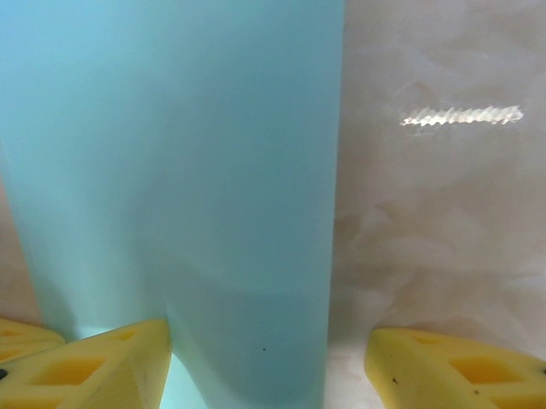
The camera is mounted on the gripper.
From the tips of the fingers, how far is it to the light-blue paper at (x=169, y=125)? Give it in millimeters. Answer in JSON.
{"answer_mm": 62}

